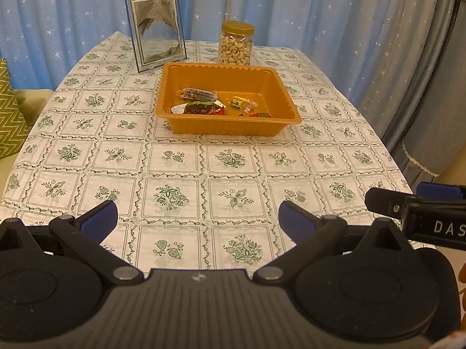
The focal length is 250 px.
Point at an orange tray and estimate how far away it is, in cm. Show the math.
Position in the image: (281, 90)
Endpoints: (157, 97), (293, 101)
Apparent size = sqrt((293 - 157)^2 + (101 - 97)^2) = 136 px
Real size: about 27.2 cm
Depth = focal length * real size / apparent size = 250 * 27.2 / 136 = 50.0 cm
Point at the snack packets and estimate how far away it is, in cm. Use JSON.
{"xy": [205, 106], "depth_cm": 50.1}
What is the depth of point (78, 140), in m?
0.44
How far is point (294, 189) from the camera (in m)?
0.39
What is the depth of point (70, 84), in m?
0.59
